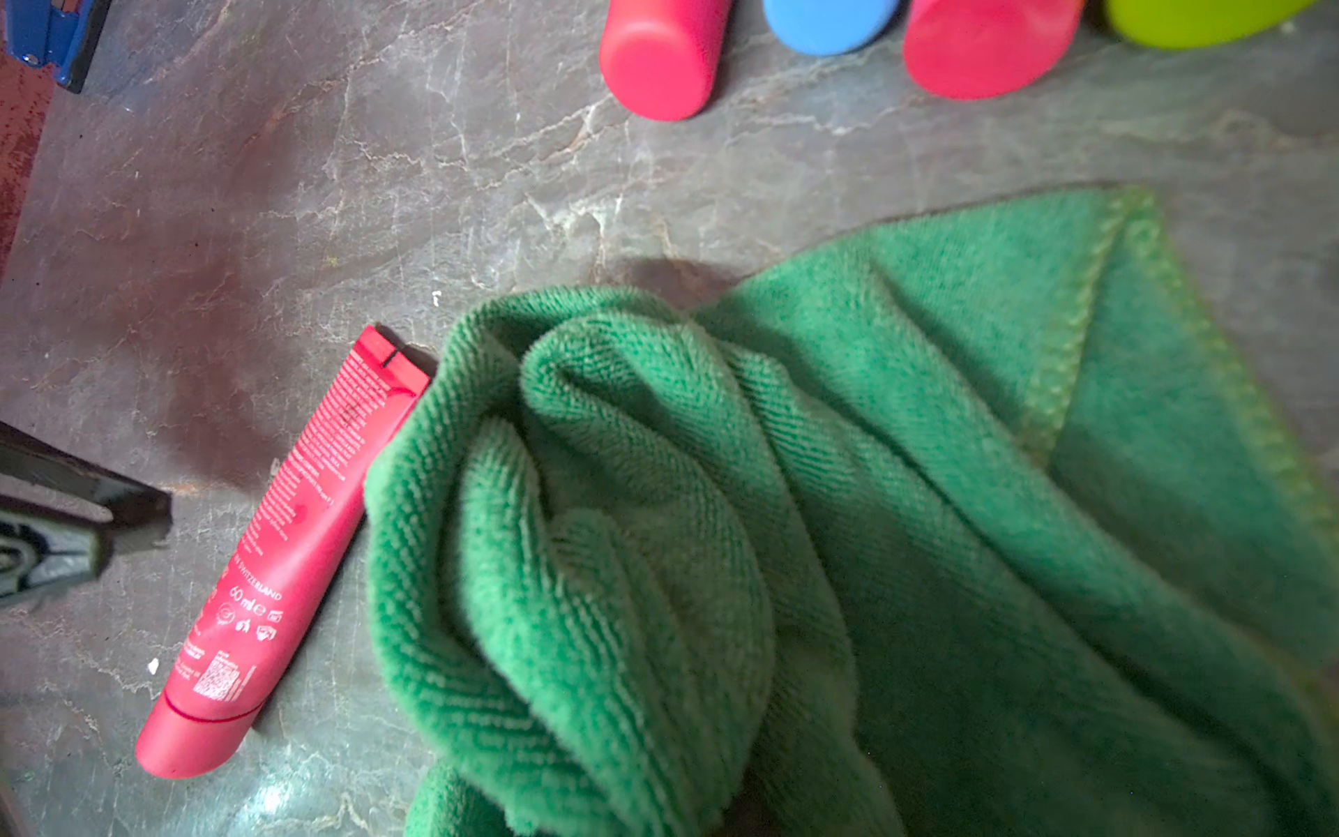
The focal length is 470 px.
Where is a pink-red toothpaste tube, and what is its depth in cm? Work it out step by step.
Pixel: (248, 632)
Endpoints: (241, 539), (328, 586)
Size in pixels = √((328 − 241)² + (586 − 539)²) = 99 px
Physical size ≈ 3.2 cm
Depth = focal length × physical size / size in pixels = 470 × 3.2 / 99 = 15.2 cm
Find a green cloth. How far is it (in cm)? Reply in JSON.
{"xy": [886, 542], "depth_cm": 8.5}
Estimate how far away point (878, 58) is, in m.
0.11
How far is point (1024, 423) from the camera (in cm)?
8.3
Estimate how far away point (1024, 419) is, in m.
0.08
